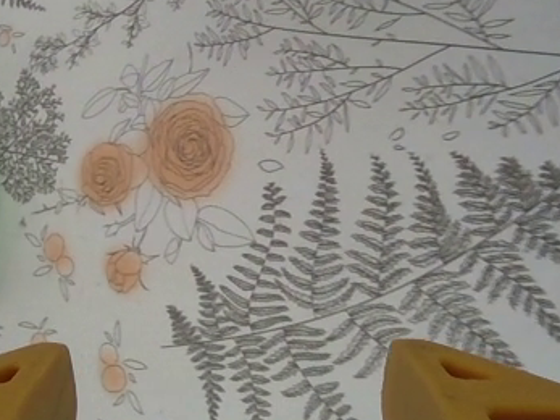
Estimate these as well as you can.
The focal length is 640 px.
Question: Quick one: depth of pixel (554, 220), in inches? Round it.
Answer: about 8 inches

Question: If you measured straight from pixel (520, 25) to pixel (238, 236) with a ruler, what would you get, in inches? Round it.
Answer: about 5 inches

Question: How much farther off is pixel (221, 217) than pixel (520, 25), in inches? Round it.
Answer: about 2 inches

